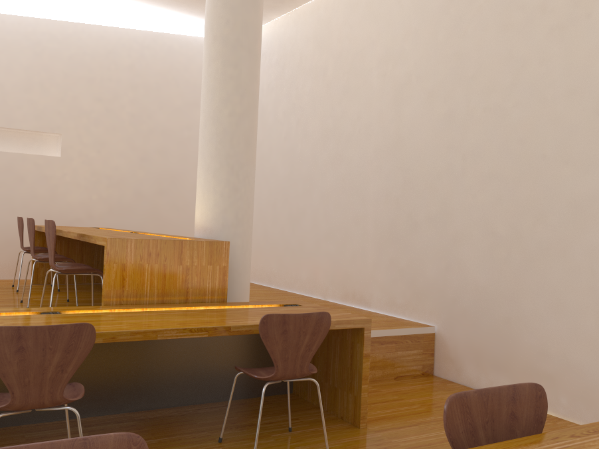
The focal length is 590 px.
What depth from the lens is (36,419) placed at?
3071 millimetres

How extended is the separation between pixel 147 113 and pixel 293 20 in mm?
2063

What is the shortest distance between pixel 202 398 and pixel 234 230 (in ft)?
3.89

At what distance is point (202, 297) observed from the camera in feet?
11.8

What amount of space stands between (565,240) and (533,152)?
0.62 metres

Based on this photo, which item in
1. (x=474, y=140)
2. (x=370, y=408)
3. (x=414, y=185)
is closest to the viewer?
(x=370, y=408)

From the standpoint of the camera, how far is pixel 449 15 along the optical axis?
4601 millimetres

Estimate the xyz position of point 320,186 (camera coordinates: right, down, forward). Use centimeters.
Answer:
(21, -40, 606)

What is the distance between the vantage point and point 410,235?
4875mm

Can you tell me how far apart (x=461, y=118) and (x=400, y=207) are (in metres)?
0.93

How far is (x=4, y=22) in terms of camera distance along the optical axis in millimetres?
6236

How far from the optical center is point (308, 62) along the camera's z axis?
20.9 feet

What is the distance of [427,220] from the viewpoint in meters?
4.72

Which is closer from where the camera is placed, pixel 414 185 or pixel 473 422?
pixel 473 422

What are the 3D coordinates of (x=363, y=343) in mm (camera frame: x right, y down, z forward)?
(353, 659, 3270)

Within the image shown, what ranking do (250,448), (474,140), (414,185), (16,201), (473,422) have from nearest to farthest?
1. (473,422)
2. (250,448)
3. (474,140)
4. (414,185)
5. (16,201)

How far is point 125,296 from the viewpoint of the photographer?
3.35 meters

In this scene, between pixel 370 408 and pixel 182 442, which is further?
pixel 370 408

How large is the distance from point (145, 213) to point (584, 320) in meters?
5.06

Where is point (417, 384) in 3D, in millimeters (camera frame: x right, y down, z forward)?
(847, 1151, 4284)

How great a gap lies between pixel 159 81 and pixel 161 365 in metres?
4.62

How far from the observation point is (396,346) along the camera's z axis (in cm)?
439

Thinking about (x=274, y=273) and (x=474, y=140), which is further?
(x=274, y=273)
